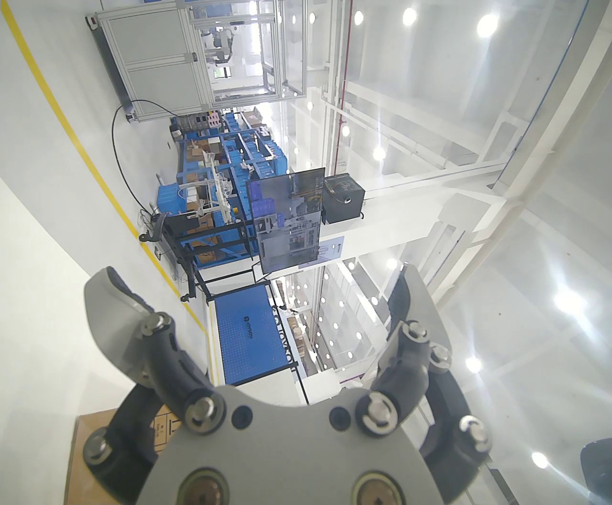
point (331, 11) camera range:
4.18 metres.
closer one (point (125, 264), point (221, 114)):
Point (125, 264).
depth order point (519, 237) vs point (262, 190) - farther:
Point (519, 237).
